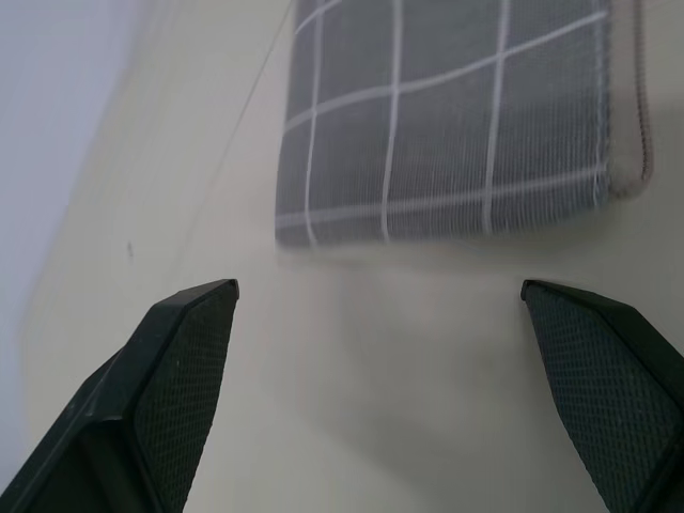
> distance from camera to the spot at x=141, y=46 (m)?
About 0.475 meters
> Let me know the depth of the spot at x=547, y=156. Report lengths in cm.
About 9.1 centimeters
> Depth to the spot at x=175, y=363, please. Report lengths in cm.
About 6.6 centimeters
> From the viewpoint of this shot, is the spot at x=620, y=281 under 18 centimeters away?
Yes
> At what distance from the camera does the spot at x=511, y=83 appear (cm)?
About 10.2 centimeters
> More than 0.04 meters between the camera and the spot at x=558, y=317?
Yes
